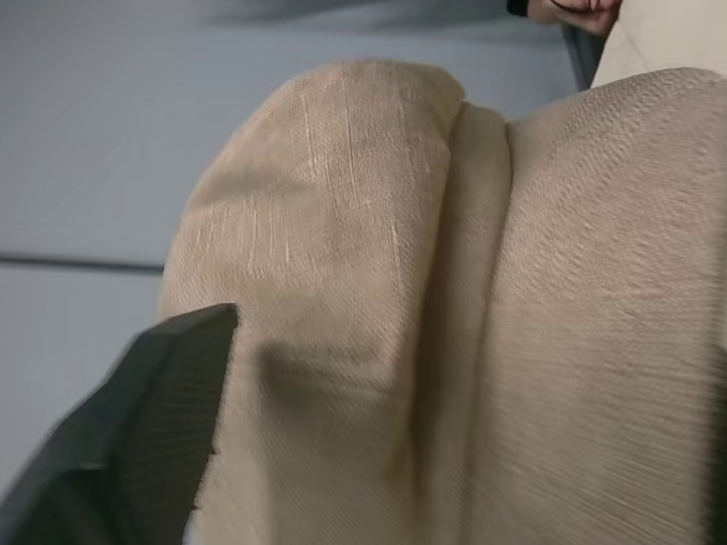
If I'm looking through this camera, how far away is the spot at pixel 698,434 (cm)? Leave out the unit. 6.2
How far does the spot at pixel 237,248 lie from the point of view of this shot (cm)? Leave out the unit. 12.0
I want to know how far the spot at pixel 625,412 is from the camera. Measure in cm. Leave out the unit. 6.7
